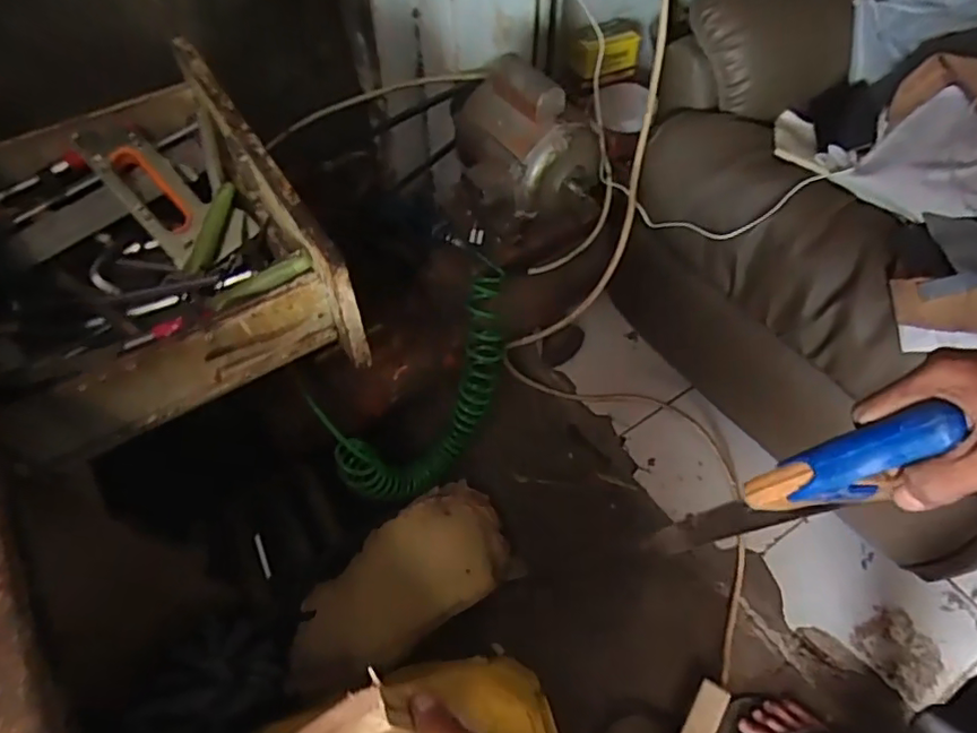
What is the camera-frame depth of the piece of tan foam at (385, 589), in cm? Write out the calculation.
Opposite edges: (288, 683), (501, 525)
True span parallel to the image plane ≈ 37.4 cm
Span in pixels = √((501 − 288)² + (683 − 525)²) = 265 px
Focal length ≈ 650 px
Distance from the camera = focal length × true span / span in pixels = 650 × 37.4 / 265 = 91.7 cm
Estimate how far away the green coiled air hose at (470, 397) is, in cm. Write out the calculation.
Opposite edges: (315, 416), (502, 273)
True span parallel to the image plane ≈ 37.3 cm
Span in pixels = √((502 − 315)² + (416 − 273)²) = 235 px
Distance from the camera = focal length × true span / span in pixels = 650 × 37.3 / 235 = 103.2 cm
